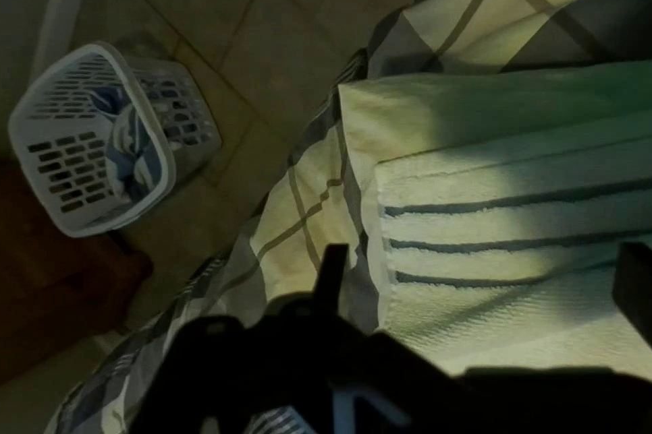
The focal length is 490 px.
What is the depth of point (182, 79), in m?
1.343
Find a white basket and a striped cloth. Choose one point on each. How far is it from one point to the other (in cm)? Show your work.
White basket: at (57, 128), depth ≈ 148.6 cm
Striped cloth: at (516, 8), depth ≈ 33.8 cm
Offset in the image plane ≈ 109.1 cm
Depth offset = 148.6 - 33.8 = 114.8 cm
Distance = √(offset in the image plane² + depth offset²) = √(109.1² + 114.8²) = 158.4 cm
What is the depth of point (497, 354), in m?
0.296
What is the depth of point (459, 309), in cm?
30.4
